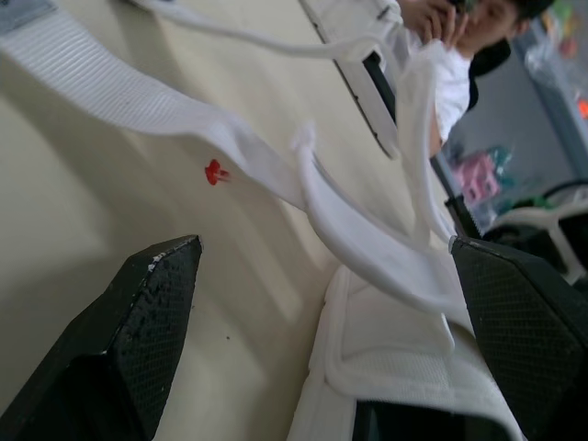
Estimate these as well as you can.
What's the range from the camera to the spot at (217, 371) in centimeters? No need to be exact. 10
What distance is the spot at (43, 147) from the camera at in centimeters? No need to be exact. 8
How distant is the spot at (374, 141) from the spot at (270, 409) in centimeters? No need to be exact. 32
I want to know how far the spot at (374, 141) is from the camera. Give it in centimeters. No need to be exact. 38
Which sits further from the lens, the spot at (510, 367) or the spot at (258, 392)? spot at (258, 392)
